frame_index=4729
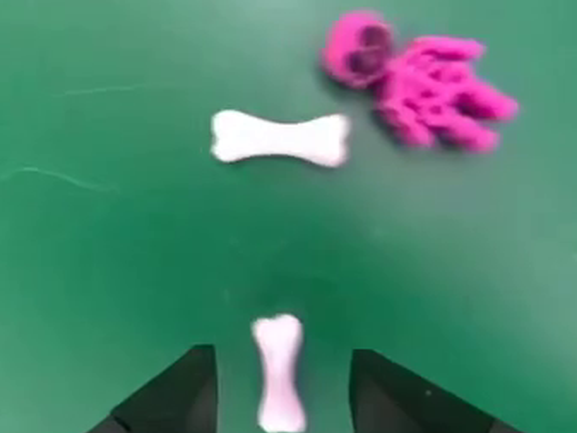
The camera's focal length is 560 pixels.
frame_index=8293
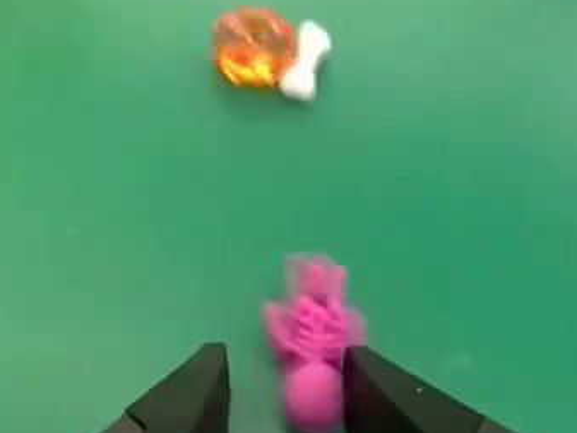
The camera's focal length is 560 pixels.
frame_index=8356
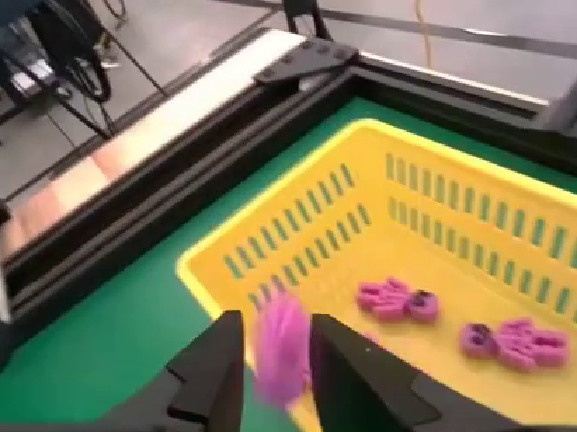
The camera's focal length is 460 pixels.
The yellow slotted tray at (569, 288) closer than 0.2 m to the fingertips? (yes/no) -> yes
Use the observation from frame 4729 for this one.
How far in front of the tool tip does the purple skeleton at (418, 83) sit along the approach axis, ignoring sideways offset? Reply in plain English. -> Roughly 0.006 m ahead of the tips.
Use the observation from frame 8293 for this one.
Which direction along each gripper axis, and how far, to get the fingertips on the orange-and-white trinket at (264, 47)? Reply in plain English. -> Estimate: 0.003 m to the left, 0.061 m up and 0.067 m forward.
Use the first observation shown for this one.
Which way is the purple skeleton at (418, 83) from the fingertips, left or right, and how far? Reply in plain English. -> 0.021 m to the right to line up with the purple skeleton at (418, 83).
